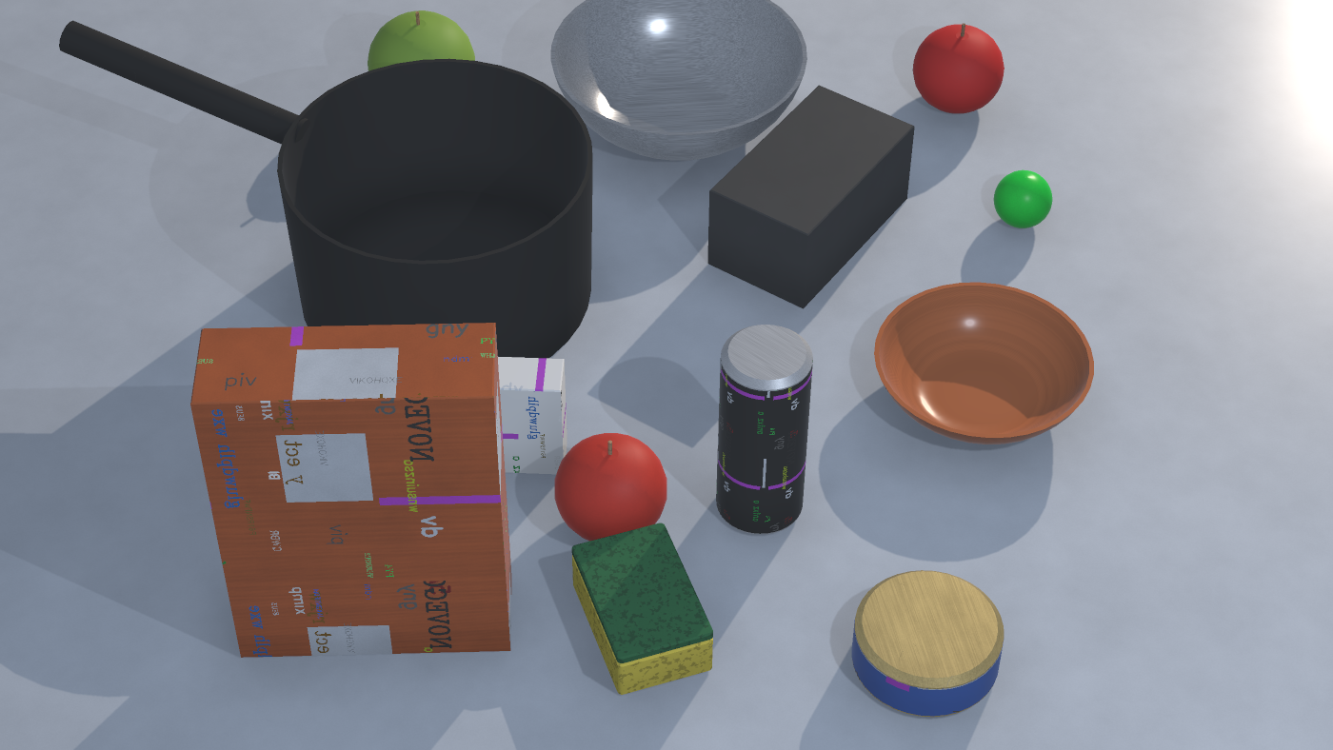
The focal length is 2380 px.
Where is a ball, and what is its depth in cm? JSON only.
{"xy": [1023, 199], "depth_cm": 160.7}
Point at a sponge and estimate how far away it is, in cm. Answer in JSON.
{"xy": [642, 608], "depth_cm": 135.5}
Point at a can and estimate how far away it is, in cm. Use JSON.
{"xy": [927, 643], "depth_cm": 134.0}
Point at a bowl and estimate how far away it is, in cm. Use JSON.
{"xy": [984, 362], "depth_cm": 154.0}
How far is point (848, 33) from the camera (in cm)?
178.7
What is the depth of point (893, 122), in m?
1.610
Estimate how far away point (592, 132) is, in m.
1.705
